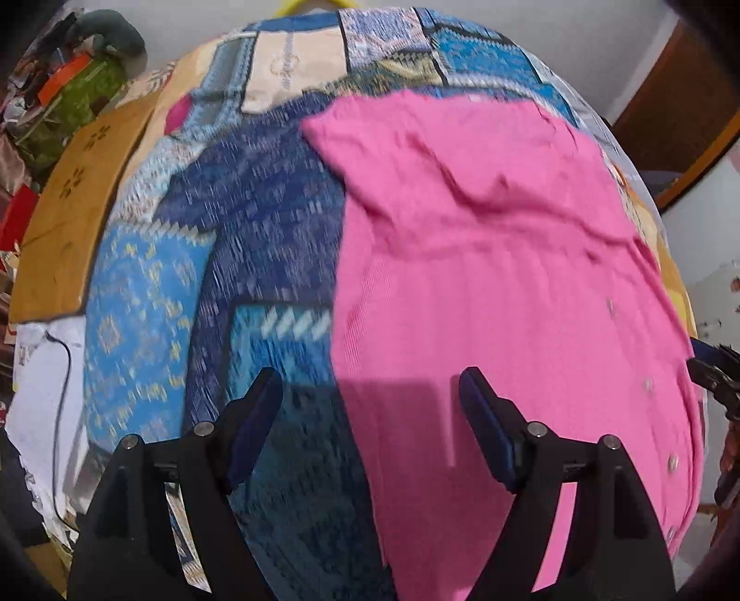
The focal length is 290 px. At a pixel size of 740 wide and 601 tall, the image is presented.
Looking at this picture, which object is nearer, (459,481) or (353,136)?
(459,481)

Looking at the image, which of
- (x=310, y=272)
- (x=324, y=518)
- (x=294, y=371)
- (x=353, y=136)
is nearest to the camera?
(x=324, y=518)

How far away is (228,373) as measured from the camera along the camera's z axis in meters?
0.149

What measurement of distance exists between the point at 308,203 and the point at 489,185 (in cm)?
12.9

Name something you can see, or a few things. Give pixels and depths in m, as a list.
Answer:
- pink cardigan (486,278): 0.154 m
- blue patchwork bedspread (259,241): 0.178 m

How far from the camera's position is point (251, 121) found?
23.9 centimetres

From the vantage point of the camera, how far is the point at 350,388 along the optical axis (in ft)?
0.441

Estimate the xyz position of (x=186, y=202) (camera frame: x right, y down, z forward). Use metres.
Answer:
(-0.176, -0.091, 0.218)

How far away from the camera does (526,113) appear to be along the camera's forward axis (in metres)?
0.245

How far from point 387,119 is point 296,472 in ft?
0.859

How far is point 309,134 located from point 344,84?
142mm

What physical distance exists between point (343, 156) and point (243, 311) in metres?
0.125

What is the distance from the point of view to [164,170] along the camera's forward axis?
21.8cm

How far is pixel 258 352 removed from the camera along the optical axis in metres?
0.150

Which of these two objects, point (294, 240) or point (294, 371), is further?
point (294, 240)

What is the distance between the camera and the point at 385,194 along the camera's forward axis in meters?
0.175

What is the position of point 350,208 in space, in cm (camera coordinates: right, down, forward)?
(-1.3, -5.8, 17.8)

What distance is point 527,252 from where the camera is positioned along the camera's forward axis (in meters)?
0.164
